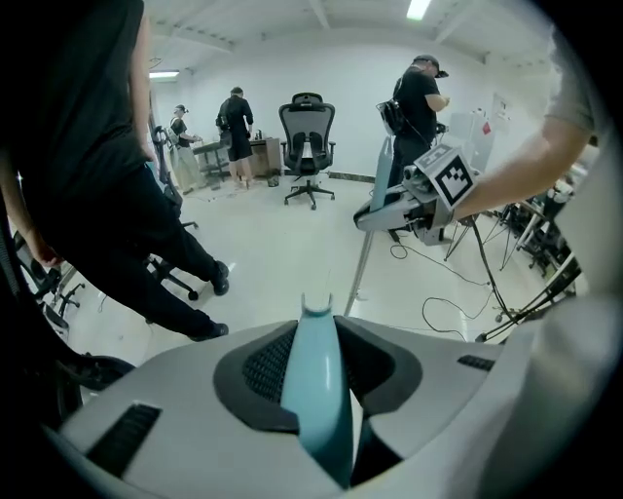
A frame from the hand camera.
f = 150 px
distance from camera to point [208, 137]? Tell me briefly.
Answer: The depth at point [208, 137] is 2.38 metres.
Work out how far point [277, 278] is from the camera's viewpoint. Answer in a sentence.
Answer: Relative to the camera, point [277, 278] sits at a depth of 0.96 metres.
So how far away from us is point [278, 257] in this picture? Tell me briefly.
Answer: From the lens, point [278, 257] is about 1.10 metres away.
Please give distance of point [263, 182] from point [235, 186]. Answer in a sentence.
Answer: The actual distance between point [263, 182] and point [235, 186] is close to 0.53 metres.
